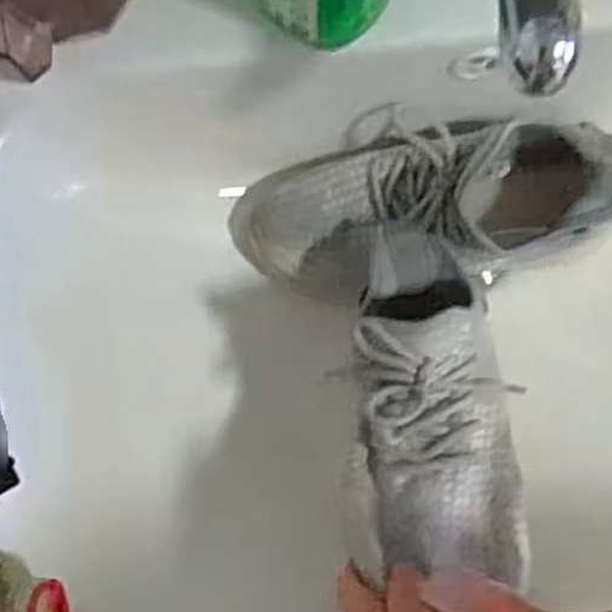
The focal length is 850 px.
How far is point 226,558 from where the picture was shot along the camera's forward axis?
19.95 inches

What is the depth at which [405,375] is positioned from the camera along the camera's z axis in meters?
0.436

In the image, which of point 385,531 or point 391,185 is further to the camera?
point 391,185

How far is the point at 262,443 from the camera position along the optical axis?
0.542m

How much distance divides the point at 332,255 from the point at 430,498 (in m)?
0.190

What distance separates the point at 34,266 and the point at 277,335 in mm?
164

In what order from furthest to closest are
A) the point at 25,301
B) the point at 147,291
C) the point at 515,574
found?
the point at 147,291 > the point at 25,301 > the point at 515,574

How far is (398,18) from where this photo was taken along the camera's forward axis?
1.768 ft

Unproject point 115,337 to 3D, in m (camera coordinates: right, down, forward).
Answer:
(-0.117, 0.020, 0.517)

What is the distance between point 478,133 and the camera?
0.511m

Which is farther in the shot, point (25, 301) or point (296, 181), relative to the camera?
point (296, 181)

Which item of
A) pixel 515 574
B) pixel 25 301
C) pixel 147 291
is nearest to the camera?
pixel 515 574

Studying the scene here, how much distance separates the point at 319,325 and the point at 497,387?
0.473 ft

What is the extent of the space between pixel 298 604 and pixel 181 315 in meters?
0.196

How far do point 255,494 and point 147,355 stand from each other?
4.38 inches

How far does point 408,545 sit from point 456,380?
92 mm

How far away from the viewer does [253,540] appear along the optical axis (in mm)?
516

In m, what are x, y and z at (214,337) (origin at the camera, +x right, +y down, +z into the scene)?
(-0.060, 0.021, 0.554)

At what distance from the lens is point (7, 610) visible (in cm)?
40.7

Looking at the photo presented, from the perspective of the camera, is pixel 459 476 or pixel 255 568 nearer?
pixel 459 476

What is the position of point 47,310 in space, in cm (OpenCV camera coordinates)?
(-15.1, 0.3, 49.0)

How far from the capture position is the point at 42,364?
1.595ft

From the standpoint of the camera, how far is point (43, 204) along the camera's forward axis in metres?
0.485
